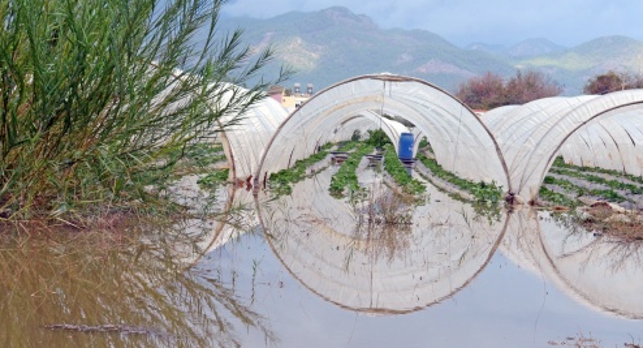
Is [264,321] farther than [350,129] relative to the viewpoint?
No

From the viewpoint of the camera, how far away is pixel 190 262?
9946mm

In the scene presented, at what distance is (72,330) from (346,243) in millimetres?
5845

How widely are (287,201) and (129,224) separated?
18.1 feet

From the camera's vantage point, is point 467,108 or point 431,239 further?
point 467,108

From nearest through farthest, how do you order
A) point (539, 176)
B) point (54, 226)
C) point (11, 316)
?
point (11, 316)
point (54, 226)
point (539, 176)

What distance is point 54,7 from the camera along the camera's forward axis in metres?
9.60

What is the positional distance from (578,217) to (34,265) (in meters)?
9.27

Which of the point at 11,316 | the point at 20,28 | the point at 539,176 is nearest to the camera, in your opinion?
the point at 11,316

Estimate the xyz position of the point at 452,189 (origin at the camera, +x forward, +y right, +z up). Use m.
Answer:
(21.82, 2.70, -0.32)

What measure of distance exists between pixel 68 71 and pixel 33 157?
1.30 m

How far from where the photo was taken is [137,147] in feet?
36.0

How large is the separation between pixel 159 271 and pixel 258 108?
592 inches

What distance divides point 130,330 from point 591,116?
13.4 m

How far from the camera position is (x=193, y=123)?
12.2 m

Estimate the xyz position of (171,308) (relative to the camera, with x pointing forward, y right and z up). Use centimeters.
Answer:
(765, -109, -97)

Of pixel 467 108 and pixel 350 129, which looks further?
pixel 350 129

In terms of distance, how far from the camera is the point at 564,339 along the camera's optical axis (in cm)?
732

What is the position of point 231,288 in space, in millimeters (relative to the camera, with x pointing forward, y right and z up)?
(8731, -746, -945)

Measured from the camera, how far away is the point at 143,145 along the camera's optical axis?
11131 millimetres

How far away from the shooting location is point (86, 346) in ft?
20.5

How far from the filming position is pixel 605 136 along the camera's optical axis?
27605 millimetres

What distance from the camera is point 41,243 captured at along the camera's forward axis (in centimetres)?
1009
